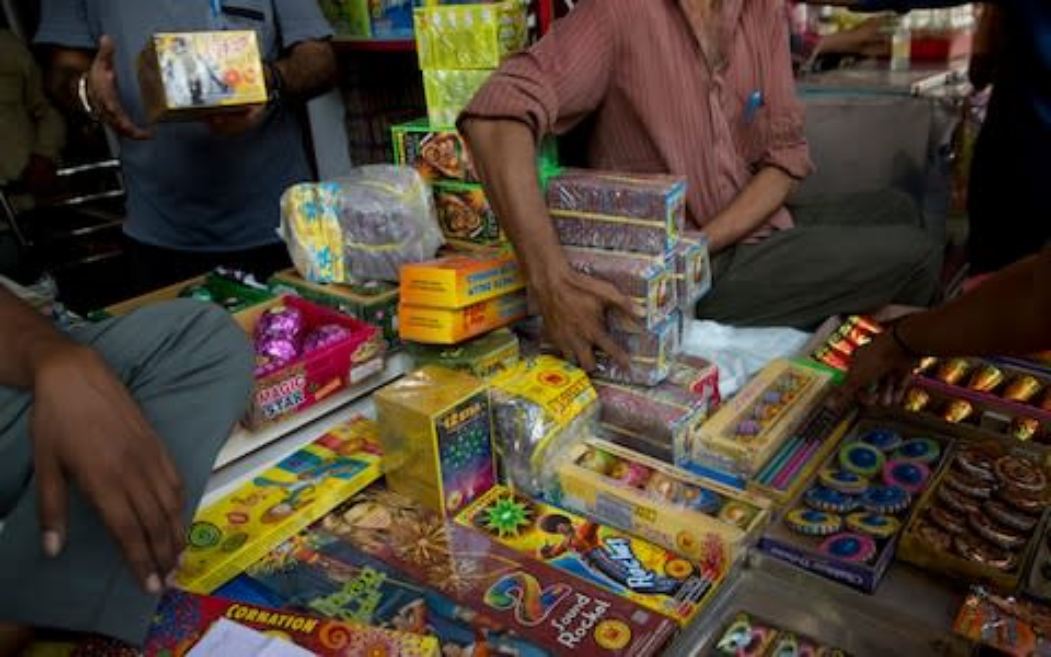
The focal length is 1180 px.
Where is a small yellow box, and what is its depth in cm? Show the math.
Pixel: (436, 439)
Endpoints: (421, 369), (452, 513)
Span in pixels = sqrt((452 - 421)^2 + (513 - 369)^2) = 147 px
True span: about 13.8 cm
Depth = focal length * true span / span in pixels = 1180 * 13.8 / 147 = 110.8 cm
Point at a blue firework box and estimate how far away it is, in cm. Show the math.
Pixel: (859, 502)
Endpoints: (802, 568), (925, 428)
Span in pixels = sqrt((925 - 802)^2 + (568 - 428)^2) = 186 px
True span: about 17.0 cm
Depth = focal length * true span / span in pixels = 1180 * 17.0 / 186 = 107.8 cm
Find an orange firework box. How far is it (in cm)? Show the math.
Pixel: (601, 555)
Endpoints: (467, 506), (712, 594)
Span in pixels = sqrt((712 - 467)^2 + (594 - 506)^2) = 260 px
True span: about 22.9 cm
Depth = focal length * true span / span in pixels = 1180 * 22.9 / 260 = 103.9 cm
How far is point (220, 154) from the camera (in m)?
1.52
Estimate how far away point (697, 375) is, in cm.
123.0
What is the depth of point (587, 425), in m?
1.18
